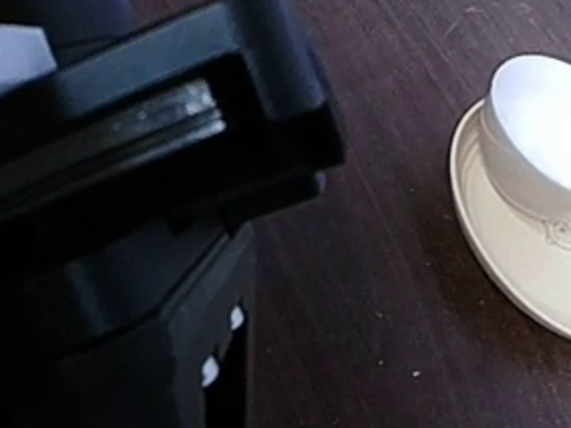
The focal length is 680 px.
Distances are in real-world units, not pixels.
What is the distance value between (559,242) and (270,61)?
41.4 cm

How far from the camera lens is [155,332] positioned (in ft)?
0.23

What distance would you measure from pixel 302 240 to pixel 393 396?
0.337 feet

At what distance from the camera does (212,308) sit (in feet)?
0.29

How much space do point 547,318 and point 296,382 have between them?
0.16 metres

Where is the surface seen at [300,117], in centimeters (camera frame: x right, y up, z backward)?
(0.2, 1.0, -6.7)

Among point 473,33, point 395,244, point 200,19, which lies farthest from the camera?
point 473,33

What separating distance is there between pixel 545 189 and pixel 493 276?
61 mm

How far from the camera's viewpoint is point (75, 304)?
6.8 cm

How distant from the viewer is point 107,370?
0.07 m

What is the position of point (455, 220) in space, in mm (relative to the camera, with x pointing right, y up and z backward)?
(108, -3, -427)

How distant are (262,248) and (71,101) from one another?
0.32m

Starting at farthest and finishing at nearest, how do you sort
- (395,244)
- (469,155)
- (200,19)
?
1. (469,155)
2. (395,244)
3. (200,19)

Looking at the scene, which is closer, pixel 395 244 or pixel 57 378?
pixel 57 378

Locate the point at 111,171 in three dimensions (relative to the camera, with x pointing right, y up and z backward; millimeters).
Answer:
(-18, 4, -69)

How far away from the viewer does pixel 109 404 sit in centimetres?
7.2

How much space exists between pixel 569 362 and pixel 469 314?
0.07 meters

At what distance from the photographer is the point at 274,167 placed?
7.6cm

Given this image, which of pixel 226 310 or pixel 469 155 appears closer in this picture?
pixel 226 310

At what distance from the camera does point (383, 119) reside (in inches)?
18.08

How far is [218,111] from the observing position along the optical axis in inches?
2.67

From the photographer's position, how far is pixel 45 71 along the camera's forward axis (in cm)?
6.9
